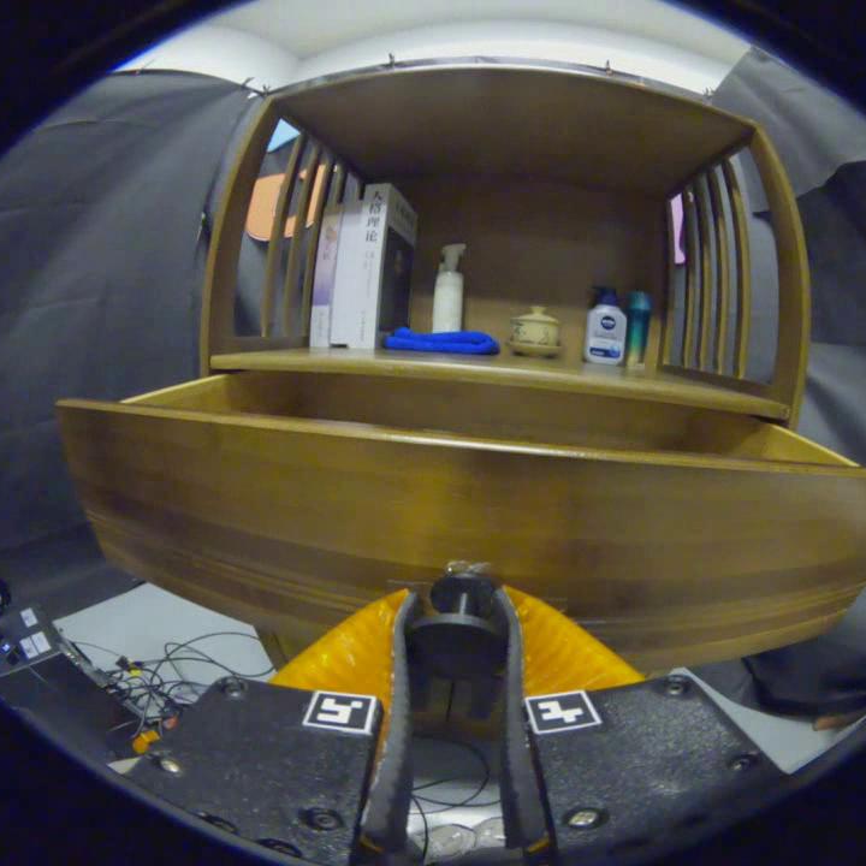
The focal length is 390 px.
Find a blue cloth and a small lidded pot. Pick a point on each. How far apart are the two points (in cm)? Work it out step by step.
Blue cloth: at (439, 342), depth ≈ 47.2 cm
Small lidded pot: at (534, 327), depth ≈ 51.7 cm
Offset across the image ≈ 13.5 cm
Depth offset = 51.7 - 47.2 = 4.5 cm
Distance = √(offset across the image² + depth offset²) = √(13.5² + 4.5²) = 14.2 cm
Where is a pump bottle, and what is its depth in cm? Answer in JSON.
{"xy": [449, 289], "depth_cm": 53.7}
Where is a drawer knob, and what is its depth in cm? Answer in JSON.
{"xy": [452, 598], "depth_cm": 12.0}
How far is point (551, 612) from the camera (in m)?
0.115
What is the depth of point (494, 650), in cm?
10.2
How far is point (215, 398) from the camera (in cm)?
28.5
